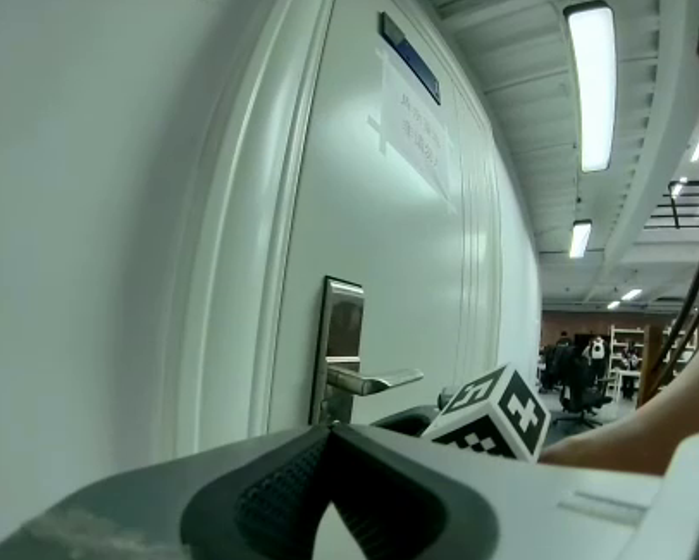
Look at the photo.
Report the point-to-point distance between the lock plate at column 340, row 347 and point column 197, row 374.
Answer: That's roughly 0.187 metres.
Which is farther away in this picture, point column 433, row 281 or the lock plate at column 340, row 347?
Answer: Point column 433, row 281, I'd say.
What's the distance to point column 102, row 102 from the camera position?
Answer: 0.134 metres, roughly.
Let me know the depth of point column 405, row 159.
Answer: It's roughly 0.489 metres from the lens.
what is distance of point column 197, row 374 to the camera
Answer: It's about 0.177 metres away.
